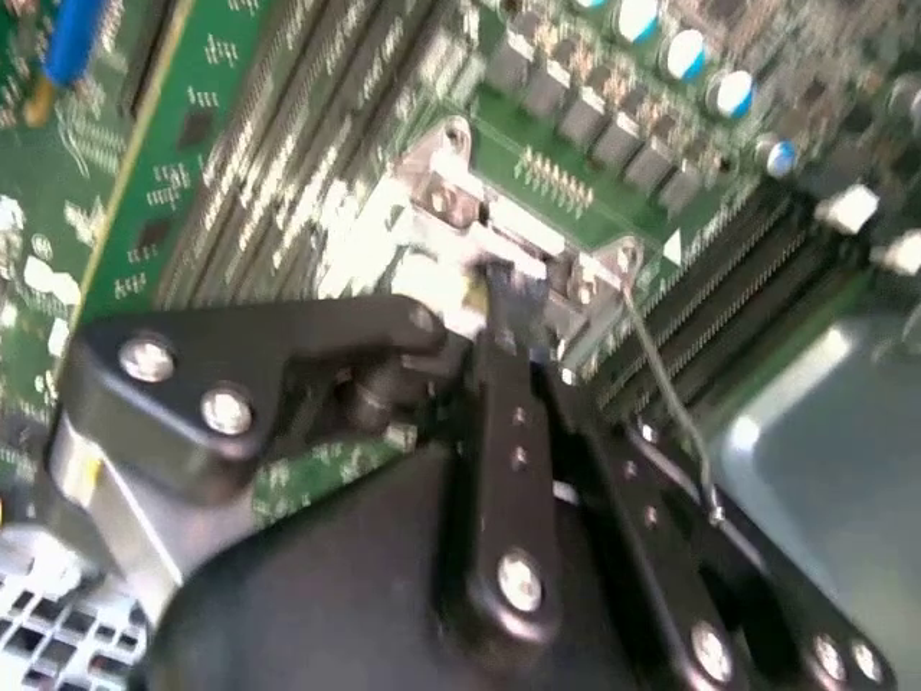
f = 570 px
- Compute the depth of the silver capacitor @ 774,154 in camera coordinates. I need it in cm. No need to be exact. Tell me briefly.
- Estimated at 13 cm.
